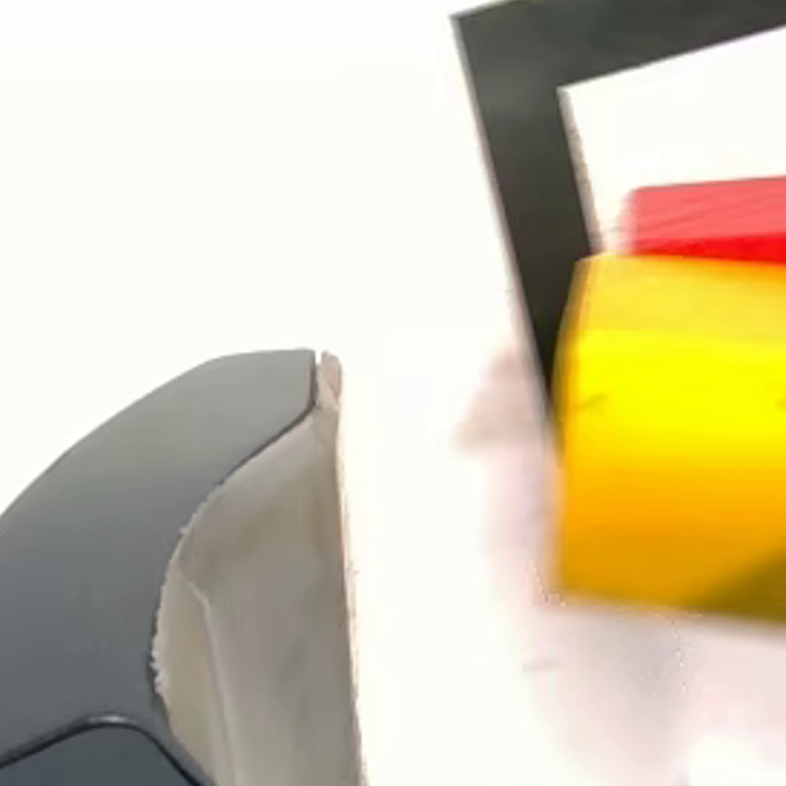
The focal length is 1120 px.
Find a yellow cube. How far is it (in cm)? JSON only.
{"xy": [730, 434], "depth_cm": 14.1}
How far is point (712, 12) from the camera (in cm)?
19.3
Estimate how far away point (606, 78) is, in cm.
20.1
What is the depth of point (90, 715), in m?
0.075
